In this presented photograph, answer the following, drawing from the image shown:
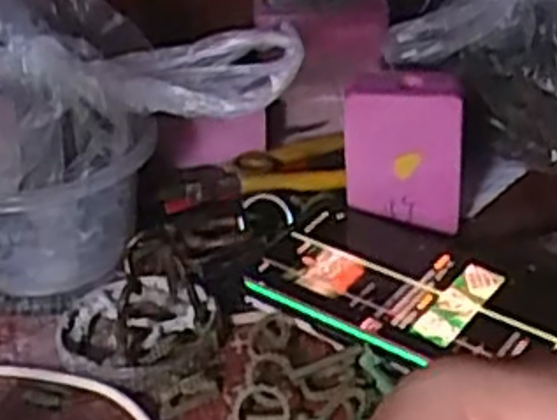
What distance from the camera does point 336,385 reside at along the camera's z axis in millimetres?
390

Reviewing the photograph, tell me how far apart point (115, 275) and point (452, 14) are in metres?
0.238

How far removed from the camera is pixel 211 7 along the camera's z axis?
627 mm

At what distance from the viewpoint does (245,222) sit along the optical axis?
0.495 metres

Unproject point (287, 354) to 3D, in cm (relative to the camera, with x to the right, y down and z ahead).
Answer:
(0.4, 6.0, 41.2)

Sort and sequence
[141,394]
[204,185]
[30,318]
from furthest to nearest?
1. [204,185]
2. [30,318]
3. [141,394]

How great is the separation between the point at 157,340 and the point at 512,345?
147 mm

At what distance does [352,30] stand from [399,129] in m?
0.127

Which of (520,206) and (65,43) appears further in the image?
(520,206)

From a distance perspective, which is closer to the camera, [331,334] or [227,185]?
[331,334]

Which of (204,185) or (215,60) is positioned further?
(204,185)

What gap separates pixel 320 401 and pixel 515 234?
0.552 ft

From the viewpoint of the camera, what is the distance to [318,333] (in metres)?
0.421

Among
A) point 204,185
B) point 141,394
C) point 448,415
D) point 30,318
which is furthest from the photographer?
point 204,185

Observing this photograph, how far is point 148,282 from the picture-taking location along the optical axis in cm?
45.7

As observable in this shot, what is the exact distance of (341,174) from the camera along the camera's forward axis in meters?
0.533

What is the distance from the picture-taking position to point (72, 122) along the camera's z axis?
417mm

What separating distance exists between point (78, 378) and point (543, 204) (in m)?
0.264

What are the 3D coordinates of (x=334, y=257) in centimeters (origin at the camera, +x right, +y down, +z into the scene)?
(2.6, 2.2, 45.6)

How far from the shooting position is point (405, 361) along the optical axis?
1.315 feet

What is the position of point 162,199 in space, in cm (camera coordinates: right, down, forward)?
(-6.0, -0.5, 51.3)

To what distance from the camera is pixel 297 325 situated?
16.94 inches

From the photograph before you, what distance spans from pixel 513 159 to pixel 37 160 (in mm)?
266
